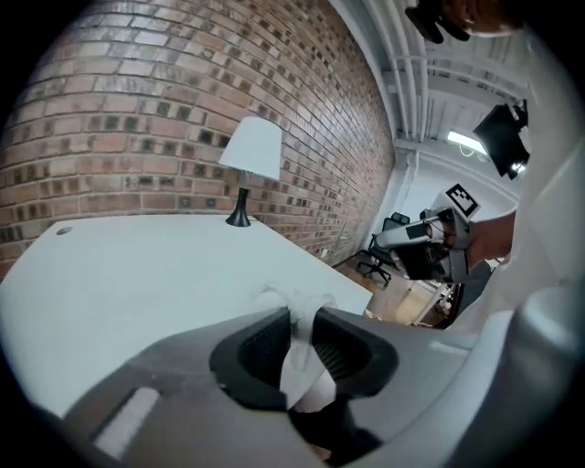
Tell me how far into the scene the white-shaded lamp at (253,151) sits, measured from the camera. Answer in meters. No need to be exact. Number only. 0.36
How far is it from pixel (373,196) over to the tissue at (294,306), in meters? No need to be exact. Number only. 2.50
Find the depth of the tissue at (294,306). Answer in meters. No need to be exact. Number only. 0.11
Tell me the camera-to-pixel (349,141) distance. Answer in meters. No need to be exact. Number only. 0.97
